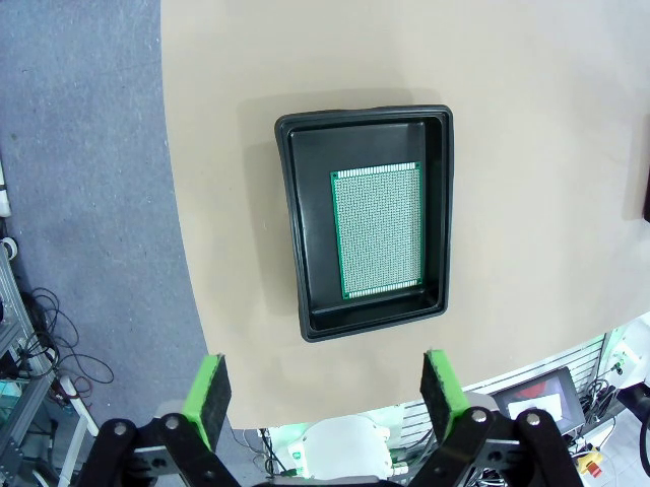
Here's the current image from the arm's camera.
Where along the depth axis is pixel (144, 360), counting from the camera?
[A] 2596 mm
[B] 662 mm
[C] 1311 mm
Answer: C
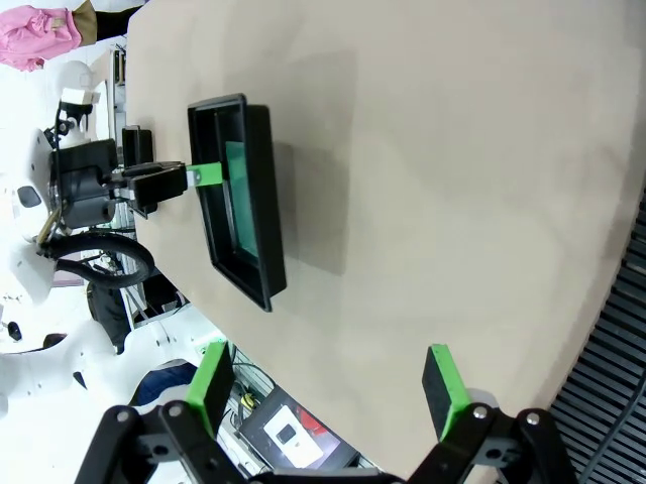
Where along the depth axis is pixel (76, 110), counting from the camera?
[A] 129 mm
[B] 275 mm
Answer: B
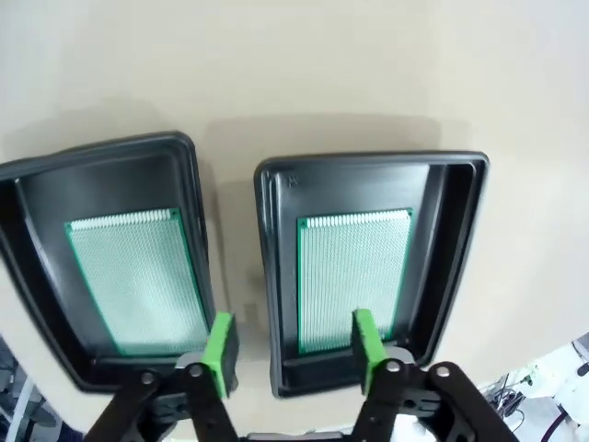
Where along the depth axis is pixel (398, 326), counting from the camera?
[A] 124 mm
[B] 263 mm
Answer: B
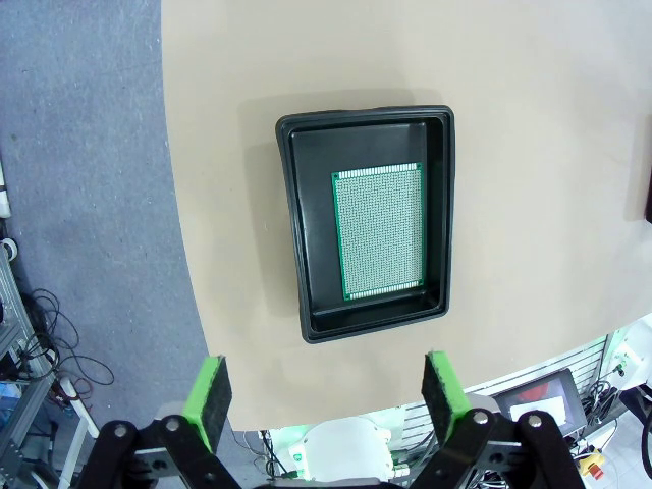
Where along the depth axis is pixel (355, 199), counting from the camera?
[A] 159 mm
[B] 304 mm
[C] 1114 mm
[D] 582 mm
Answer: B
